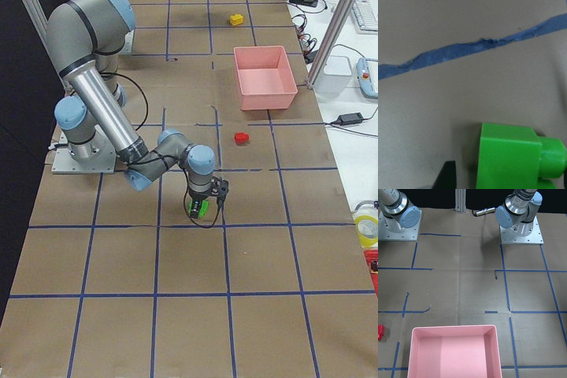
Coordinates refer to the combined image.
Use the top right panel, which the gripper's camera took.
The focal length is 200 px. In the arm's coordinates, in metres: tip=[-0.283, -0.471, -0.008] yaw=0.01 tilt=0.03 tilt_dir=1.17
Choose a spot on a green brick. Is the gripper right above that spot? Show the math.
Green brick: at (506, 160)
Going straight down, the gripper lands at: (509, 167)
Gap right in the picture ≈ -0.004 m
Gap up in the picture ≈ 0.020 m
Picture right, in the arm's axes = (cos(yaw), sin(yaw)) = (cos(0.01), sin(0.01)) = (1.000, 0.010)
Picture up, in the arm's axes = (-sin(yaw), cos(yaw)) = (-0.010, 1.000)
Move = gap right * picture right + gap up * picture up = -0.004 * (1.000, 0.010) + 0.020 * (-0.010, 1.000) = (-0.004, 0.020) m
New position = tip + move = (-0.283, -0.471) + (-0.004, 0.020) = (-0.287, -0.451) m
Distance to move = sqrt((-0.004)^2 + 0.020^2) = 0.02040 m
Lined up (within 0.02 m)? 0.02040 >= 0.02, so no
